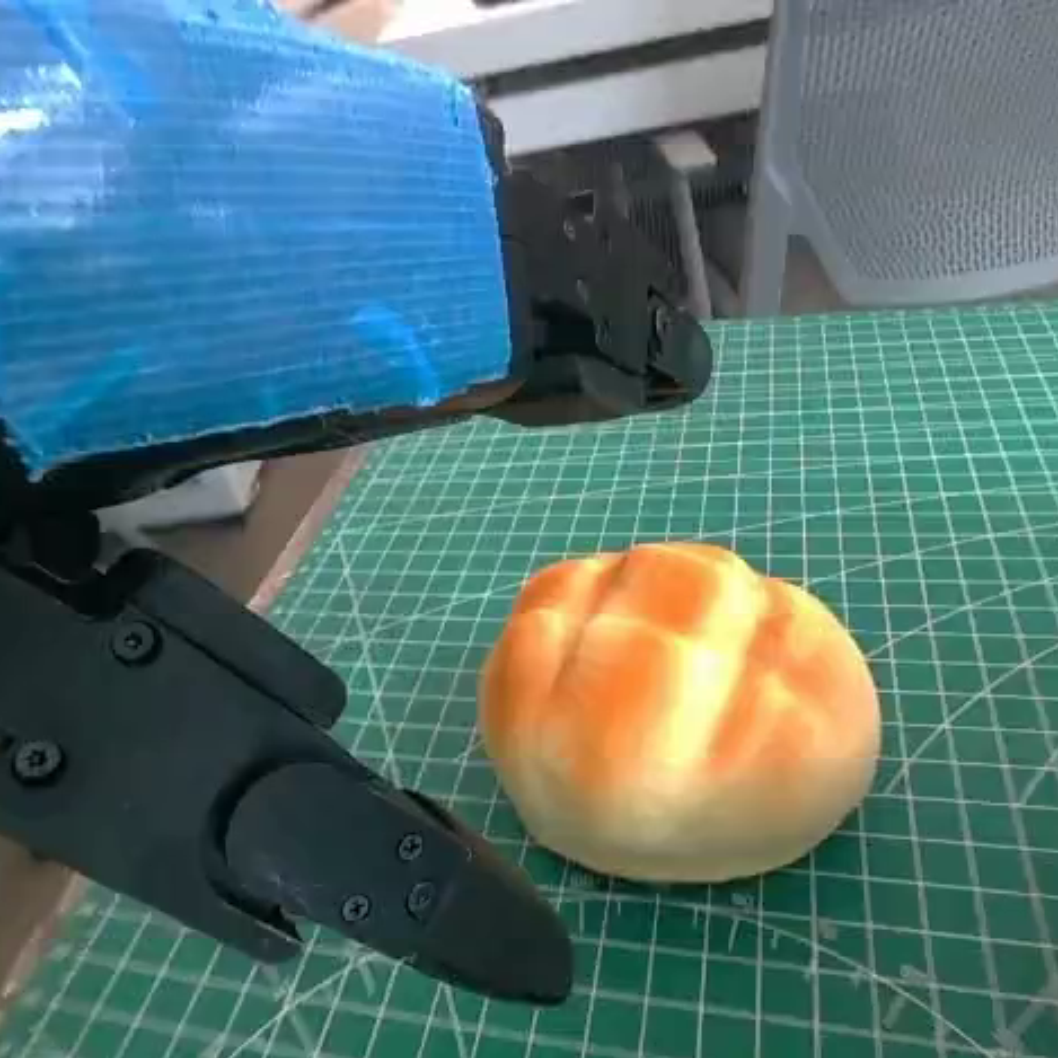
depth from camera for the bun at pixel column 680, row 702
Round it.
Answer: 15 centimeters.
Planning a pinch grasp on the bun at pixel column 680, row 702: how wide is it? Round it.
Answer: 8 centimeters.
